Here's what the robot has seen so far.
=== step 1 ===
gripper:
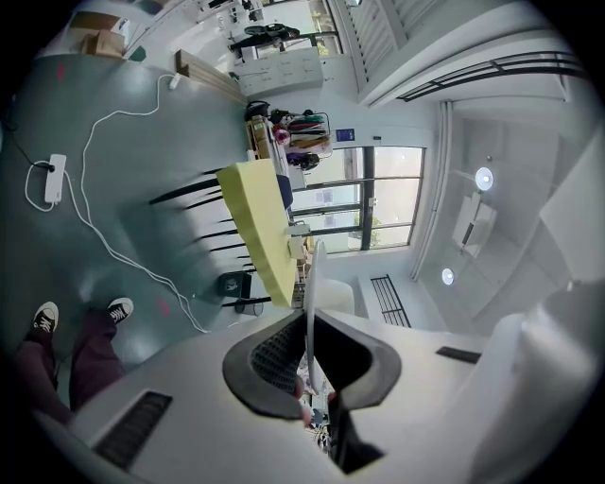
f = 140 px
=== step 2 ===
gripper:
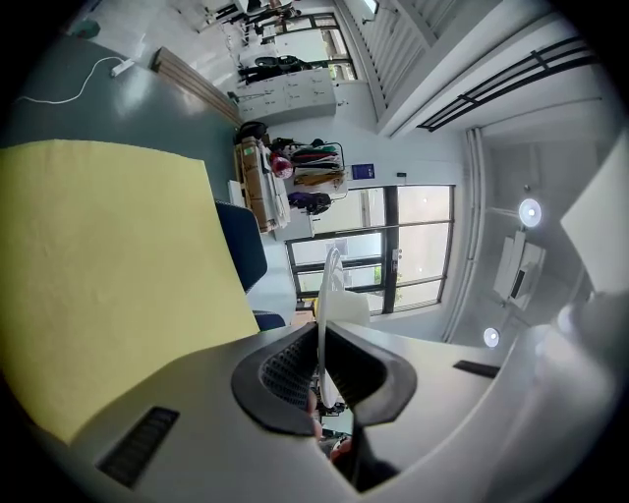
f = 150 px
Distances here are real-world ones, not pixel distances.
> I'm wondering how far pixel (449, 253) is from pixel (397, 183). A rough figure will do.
approximately 2.7 m
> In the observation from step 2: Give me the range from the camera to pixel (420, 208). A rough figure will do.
approximately 3.1 m
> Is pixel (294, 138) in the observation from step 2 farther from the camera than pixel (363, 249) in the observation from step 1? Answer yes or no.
no
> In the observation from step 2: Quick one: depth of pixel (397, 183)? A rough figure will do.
approximately 2.8 m
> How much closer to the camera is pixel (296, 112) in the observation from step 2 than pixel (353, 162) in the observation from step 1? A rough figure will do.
1.5 m
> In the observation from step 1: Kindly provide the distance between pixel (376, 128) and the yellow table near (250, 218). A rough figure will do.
approximately 4.0 m
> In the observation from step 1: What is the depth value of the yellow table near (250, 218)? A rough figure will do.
approximately 0.7 m
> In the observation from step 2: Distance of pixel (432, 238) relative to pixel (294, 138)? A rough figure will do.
approximately 4.1 m
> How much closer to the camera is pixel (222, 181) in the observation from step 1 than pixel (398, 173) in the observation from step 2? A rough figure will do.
2.1 m
